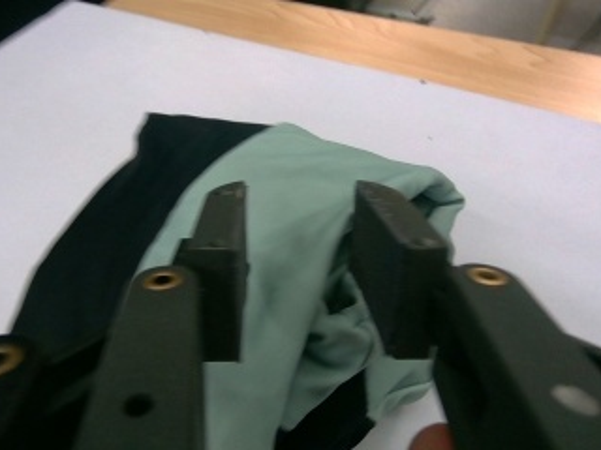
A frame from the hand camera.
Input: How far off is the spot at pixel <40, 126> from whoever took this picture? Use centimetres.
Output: Close to 30.8 centimetres.
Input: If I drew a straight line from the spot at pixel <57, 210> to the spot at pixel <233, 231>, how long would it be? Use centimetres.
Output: approx 22.1 centimetres
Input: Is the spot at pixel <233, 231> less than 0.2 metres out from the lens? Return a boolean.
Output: true
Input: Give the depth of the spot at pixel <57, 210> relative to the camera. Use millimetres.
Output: The depth is 253 millimetres.
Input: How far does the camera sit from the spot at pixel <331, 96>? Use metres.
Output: Somewhere near 0.292 metres.
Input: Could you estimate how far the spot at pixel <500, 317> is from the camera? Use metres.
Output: Its depth is about 0.065 metres.
